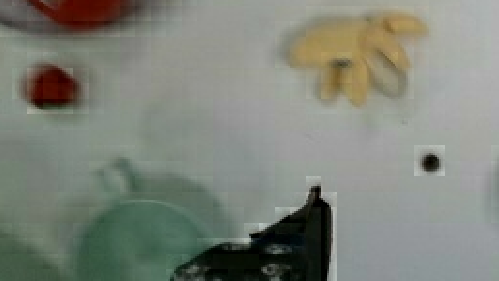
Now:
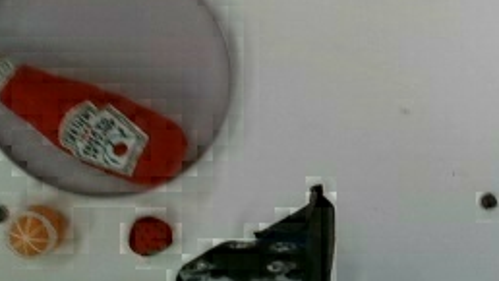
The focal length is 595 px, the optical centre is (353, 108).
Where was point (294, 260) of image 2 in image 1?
on the gripper
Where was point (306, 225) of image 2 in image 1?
on the gripper
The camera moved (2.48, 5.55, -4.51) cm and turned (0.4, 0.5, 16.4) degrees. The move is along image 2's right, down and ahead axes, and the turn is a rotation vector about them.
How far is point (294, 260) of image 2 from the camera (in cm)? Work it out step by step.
Match in image 1: it moves with the camera, so can't triangulate
Depth: about 11.8 cm
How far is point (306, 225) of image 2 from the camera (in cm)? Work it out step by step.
Match in image 1: it moves with the camera, so can't triangulate
Depth: about 13.4 cm
